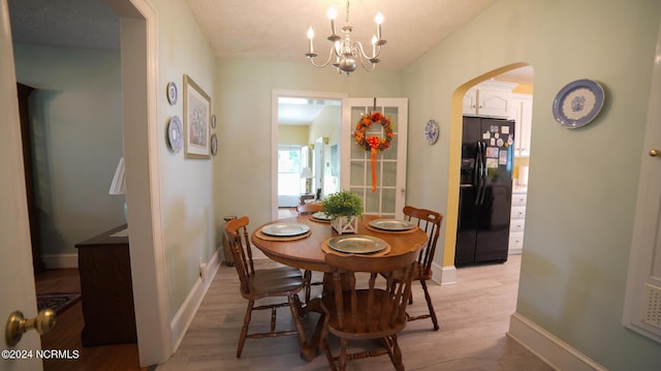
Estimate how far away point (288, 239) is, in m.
1.705
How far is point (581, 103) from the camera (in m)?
1.505
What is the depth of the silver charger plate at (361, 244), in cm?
155.8
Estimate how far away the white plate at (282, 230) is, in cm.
183.5
